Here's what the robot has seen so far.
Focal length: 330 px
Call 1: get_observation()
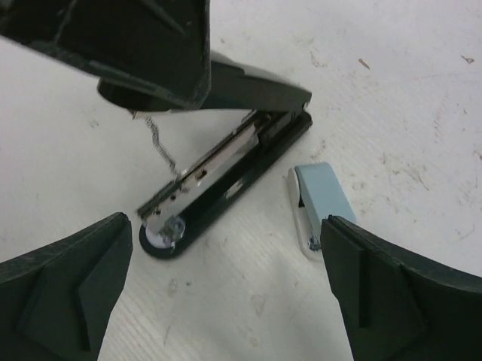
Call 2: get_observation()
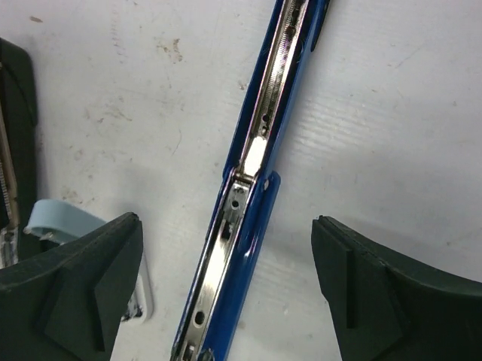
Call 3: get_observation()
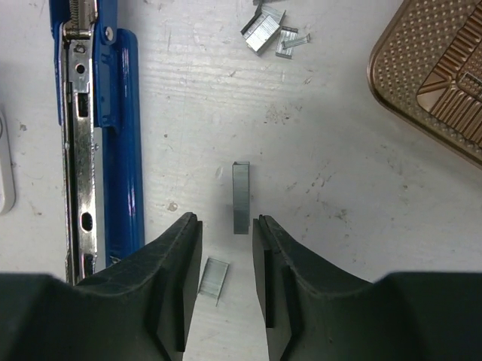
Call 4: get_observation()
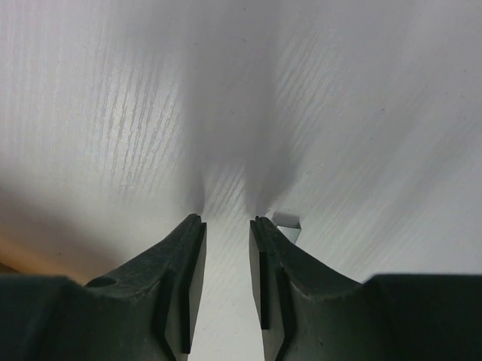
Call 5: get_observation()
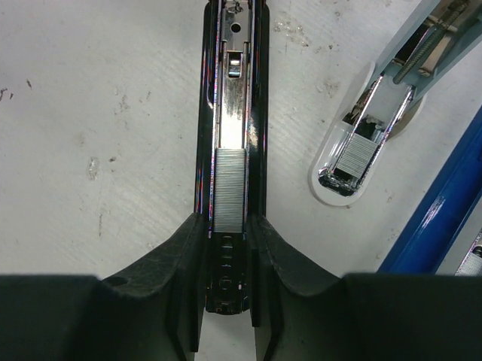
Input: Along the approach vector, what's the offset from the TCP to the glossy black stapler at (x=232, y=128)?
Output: 27 millimeters
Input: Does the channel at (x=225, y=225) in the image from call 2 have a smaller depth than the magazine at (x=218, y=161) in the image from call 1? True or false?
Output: true
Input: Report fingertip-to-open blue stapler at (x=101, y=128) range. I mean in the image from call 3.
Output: 72 millimeters
